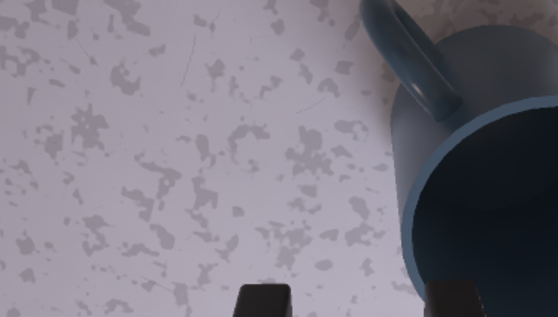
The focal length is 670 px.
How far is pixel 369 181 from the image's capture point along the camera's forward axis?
276mm

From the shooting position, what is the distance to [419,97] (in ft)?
0.587

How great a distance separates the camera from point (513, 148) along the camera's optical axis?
0.847 ft

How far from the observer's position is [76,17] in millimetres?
265

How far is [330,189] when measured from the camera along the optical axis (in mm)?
279

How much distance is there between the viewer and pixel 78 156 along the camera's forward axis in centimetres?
28.7

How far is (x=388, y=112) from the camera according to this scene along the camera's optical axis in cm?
26.3

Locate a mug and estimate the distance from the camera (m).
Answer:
[527,181], 0.263 m

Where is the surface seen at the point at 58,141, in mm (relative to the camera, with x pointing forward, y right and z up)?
(286, -89, 7)

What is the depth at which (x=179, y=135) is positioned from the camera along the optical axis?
0.913ft
